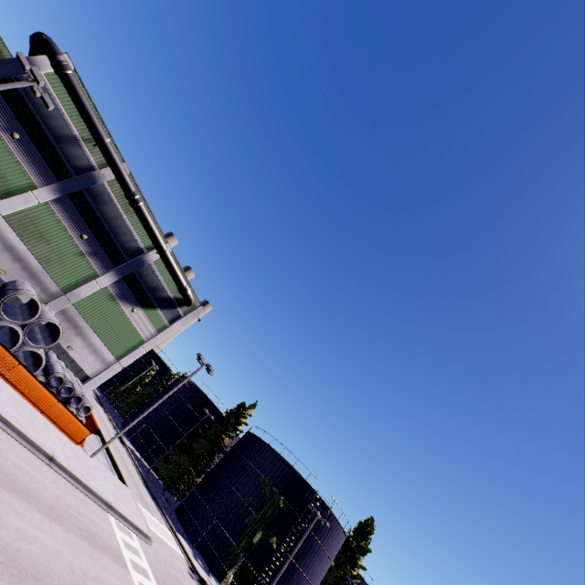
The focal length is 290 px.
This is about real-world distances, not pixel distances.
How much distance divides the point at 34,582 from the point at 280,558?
29.9 metres

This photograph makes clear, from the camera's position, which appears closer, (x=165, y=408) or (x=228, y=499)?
(x=228, y=499)

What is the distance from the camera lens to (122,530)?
55.5ft

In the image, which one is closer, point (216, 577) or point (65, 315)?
point (65, 315)

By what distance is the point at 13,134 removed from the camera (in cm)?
2122

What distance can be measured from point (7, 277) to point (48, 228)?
187 inches

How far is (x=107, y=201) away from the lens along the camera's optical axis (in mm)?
26250

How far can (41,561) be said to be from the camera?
927 cm

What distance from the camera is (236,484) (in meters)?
34.3

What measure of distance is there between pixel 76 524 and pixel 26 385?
8790 mm

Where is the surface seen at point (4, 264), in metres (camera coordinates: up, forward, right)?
(2.12, 22.23, -21.92)

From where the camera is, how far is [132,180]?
27.3m

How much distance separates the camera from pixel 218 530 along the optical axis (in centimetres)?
3100

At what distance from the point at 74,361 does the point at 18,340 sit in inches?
336

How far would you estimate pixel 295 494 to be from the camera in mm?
33406

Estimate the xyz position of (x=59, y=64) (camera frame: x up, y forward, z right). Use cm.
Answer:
(1652, 2119, -1685)

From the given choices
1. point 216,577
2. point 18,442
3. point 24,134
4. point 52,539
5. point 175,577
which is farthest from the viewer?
point 216,577

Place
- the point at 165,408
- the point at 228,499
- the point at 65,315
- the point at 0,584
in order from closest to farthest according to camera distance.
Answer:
the point at 0,584, the point at 65,315, the point at 228,499, the point at 165,408

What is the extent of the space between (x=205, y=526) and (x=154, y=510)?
24.5 ft

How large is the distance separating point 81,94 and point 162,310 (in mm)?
19405

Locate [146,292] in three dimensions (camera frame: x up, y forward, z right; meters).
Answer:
(0.05, 29.81, -14.86)

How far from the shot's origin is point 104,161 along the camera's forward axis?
25.5 m

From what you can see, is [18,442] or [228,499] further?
[228,499]
